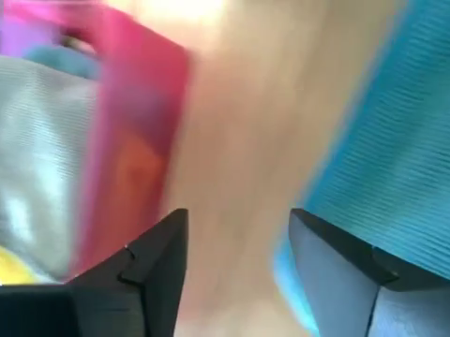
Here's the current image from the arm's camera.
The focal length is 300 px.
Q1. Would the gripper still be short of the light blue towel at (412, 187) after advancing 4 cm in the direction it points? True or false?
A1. false

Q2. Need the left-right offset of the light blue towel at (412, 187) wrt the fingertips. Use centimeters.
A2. 7 to the right

